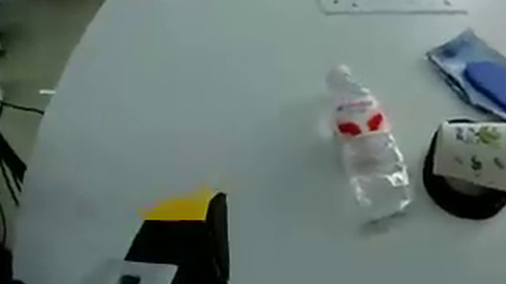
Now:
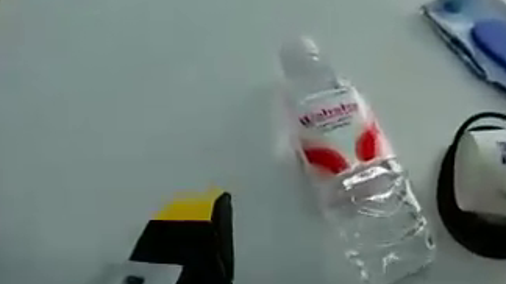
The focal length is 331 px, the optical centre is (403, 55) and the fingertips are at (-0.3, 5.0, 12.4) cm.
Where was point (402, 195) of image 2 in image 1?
[394, 155]
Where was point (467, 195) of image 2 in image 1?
[437, 164]
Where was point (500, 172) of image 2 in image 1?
[455, 145]
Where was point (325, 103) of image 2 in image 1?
[353, 100]
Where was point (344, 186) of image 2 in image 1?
[360, 145]
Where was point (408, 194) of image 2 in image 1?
[398, 154]
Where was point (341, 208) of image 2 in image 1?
[357, 157]
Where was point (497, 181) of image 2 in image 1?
[453, 151]
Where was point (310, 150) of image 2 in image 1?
[341, 124]
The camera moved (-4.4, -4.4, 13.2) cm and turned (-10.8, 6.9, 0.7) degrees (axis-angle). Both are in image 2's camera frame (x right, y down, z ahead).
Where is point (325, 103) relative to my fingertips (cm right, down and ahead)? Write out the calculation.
Match in image 1: (353, 100)
Lens distortion: small
Without the rotation = (353, 100) rotated by (10.8, -6.9, -0.7) degrees = (312, 38)
Shift in y = 38 - 103 = -65 px
Pixels from centre = 38 - 55 = -17 px
Depth = (focal length * move down - pixels from centre * move ahead) / shift = (331 * (-4.4) - (-17) * 13.2) / (-65) = (-1456.4 - (-224.4)) / (-65) = -1232 / (-65) = 19.0 cm
Right of the camera ≈ -4.6 cm
Down from the camera ≈ 2.9 cm
Offset = (right, down, depth) - fingertips = (-4.6, 2.9, 19.0) - (-0.3, 5.0, 12.4) = (-4.3, -2.1, 6.6) cm
Would the fingertips close on that exact spot? no
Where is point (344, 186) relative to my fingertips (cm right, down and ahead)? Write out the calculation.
Match in image 1: (360, 145)
Lens distortion: small
Without the rotation = (360, 145) rotated by (10.8, -6.9, -0.7) degrees = (321, 82)
Shift in y = 82 - 186 = -104 px
Pixels from centre = 82 - 55 = 27 px
Depth = (focal length * move down - pixels from centre * move ahead) / shift = (331 * (-4.4) - 27 * 13.2) / (-104) = (-1456.4 - 356.4) / (-104) = -1812.8 / (-104) = 17.4 cm
Right of the camera ≈ -3.4 cm
Down from the camera ≈ 7.4 cm
Offset = (right, down, depth) - fingertips = (-3.4, 7.4, 17.4) - (-0.3, 5.0, 12.4) = (-3.1, 2.4, 5.0) cm
Would the fingertips close on that exact spot? no
